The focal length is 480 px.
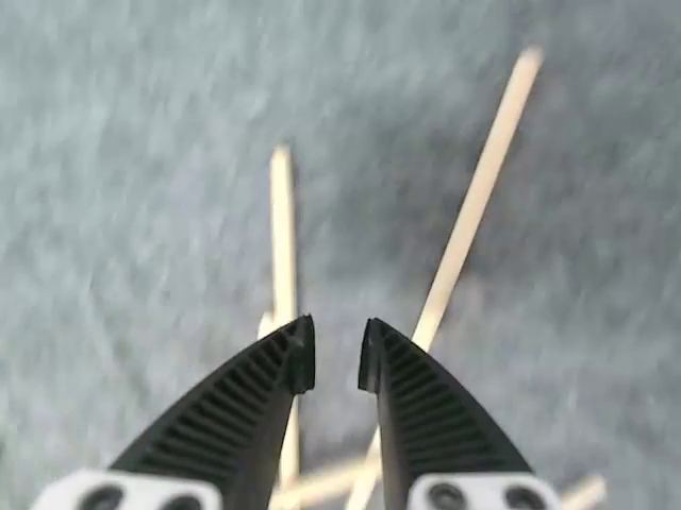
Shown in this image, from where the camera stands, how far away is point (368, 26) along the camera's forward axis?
0.16 meters

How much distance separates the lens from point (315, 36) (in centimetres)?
16.4

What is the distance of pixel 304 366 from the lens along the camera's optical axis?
11.9 centimetres

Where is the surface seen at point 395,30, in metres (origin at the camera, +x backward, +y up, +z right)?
(-0.158, 0.072, 0.020)

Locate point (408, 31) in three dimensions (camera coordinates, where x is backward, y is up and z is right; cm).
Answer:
(-15.8, 7.1, 2.4)

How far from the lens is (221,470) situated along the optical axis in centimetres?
8.1

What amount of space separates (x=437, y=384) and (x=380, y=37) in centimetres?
11.4

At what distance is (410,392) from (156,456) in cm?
4.9

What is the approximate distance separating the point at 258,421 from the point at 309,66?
12.2 centimetres

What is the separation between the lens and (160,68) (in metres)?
0.18

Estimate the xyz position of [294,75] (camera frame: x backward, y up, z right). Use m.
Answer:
(-0.168, 0.061, -0.014)

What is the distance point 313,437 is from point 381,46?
150mm

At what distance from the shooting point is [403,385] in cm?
10.2

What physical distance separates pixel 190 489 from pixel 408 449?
0.120 ft

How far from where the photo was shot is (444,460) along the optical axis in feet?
0.27

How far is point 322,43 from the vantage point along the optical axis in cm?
16.4

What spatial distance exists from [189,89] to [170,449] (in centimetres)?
13.4

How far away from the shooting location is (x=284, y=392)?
0.11m
